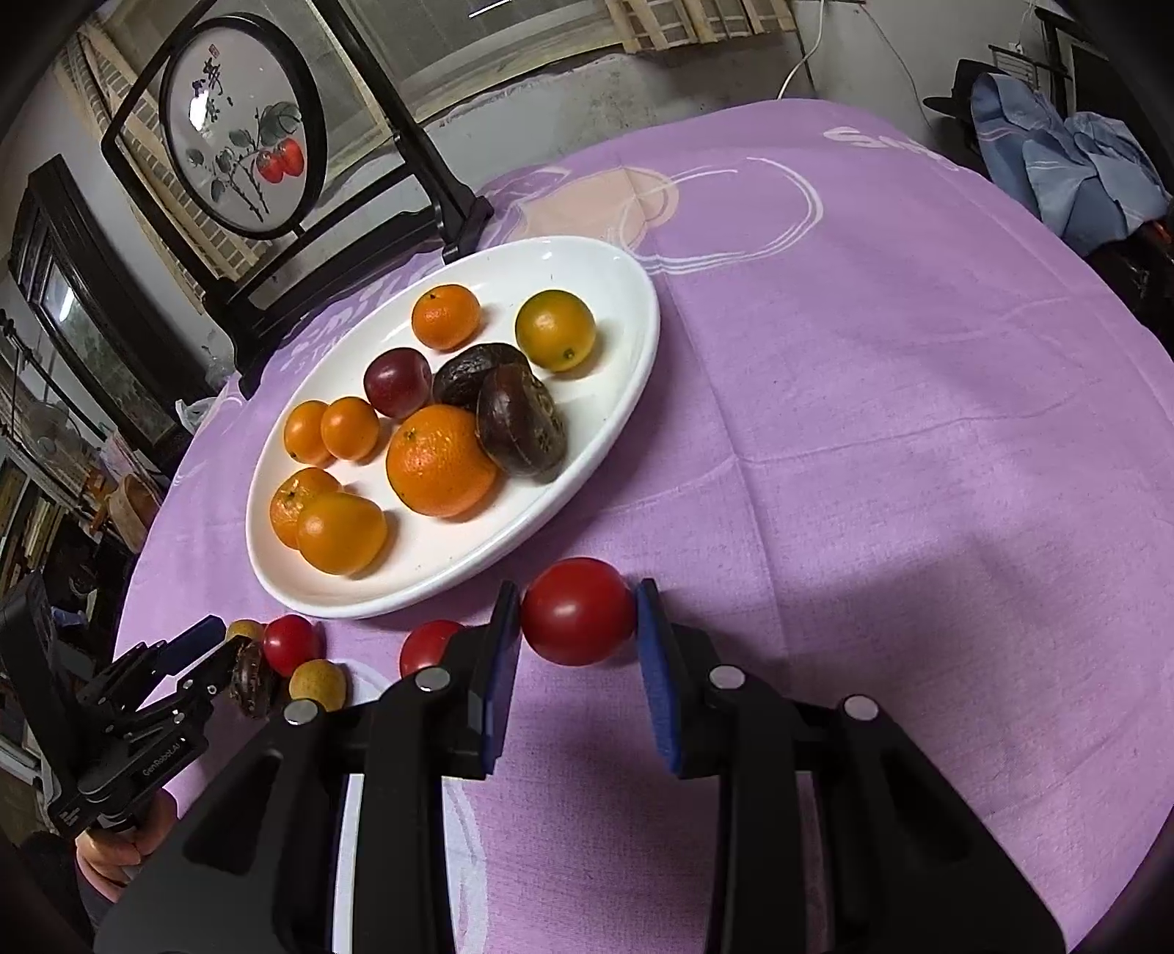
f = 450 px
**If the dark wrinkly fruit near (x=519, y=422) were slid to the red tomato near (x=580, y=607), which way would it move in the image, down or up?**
down

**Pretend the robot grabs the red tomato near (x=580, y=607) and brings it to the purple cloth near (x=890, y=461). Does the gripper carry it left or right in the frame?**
right

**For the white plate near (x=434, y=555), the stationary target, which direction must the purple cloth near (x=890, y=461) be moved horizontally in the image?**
left

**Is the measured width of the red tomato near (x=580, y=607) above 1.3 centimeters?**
yep

